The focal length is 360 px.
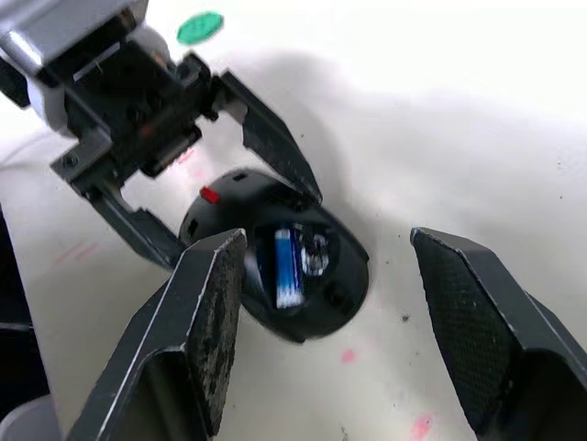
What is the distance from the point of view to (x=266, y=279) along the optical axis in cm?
15.0

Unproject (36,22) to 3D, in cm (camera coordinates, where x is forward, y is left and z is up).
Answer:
(10.2, 7.4, 5.5)

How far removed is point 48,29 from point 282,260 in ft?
0.36

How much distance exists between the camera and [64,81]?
130 millimetres

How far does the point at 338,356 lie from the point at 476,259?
96 mm

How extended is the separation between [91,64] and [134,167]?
4.5 cm

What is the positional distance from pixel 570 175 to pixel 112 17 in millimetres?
196

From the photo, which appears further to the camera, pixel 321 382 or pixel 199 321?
pixel 321 382

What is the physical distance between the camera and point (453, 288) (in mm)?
77

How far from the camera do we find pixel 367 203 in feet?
0.61

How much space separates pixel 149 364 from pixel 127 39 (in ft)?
0.43

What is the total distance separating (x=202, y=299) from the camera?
0.212ft

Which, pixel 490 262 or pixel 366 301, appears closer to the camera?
pixel 490 262

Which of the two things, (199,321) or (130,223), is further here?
(130,223)

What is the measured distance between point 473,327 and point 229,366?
0.05m

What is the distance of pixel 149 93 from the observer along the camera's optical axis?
14.5 centimetres

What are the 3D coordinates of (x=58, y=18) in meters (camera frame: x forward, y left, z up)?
(0.105, 0.070, 0.058)

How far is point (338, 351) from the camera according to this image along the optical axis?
15.4 centimetres

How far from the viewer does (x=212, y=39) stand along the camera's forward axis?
0.33m

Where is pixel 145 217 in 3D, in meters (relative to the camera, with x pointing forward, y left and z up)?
(0.140, 0.058, -0.001)

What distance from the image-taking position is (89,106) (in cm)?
13.3
